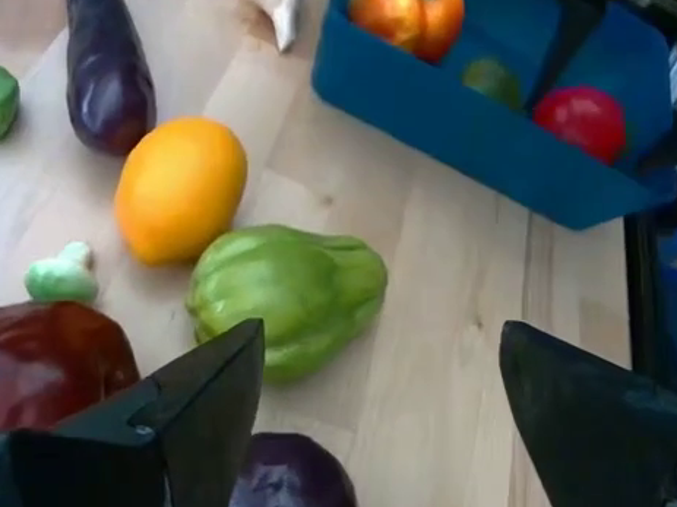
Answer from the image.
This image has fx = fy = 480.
Question: Depth to pixel (228, 67), please.
Options: 15.1 cm | 31.6 cm | 66.0 cm
Answer: 31.6 cm

Question: What distance separates pixel (382, 243) from pixel (266, 165)?
Options: 39.4 cm | 83.9 cm | 18.5 cm | 8.7 cm
Answer: 8.7 cm

Question: Depth of pixel (486, 390) from the viewer?
Options: 14.1 cm | 28.0 cm | 55.7 cm
Answer: 28.0 cm

